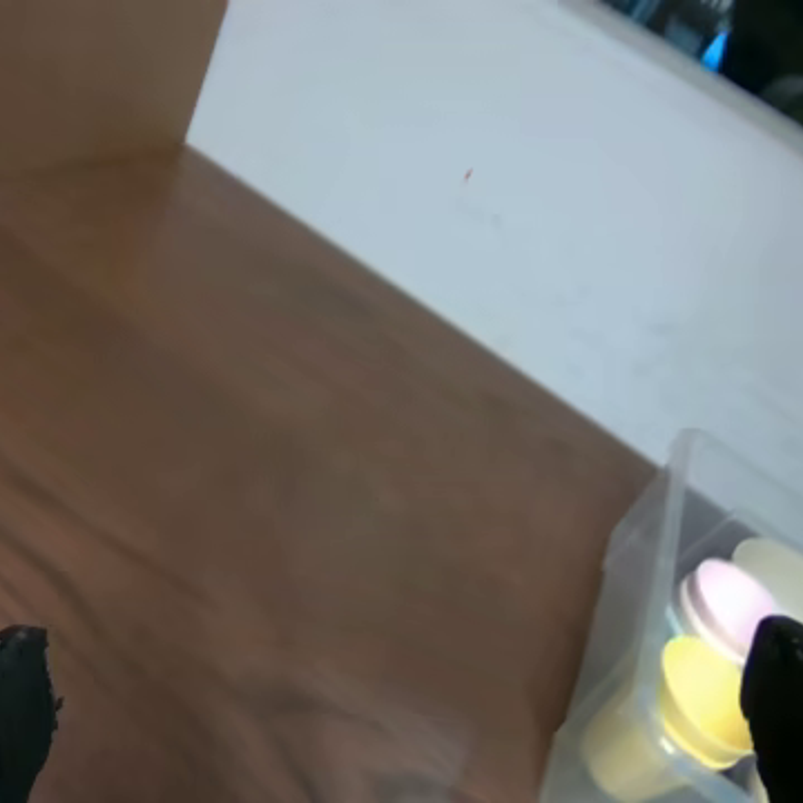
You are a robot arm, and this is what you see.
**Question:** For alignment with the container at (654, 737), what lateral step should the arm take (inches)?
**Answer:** 5.7 in to the right

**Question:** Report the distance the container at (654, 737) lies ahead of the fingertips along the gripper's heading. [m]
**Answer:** approx. 0.194 m

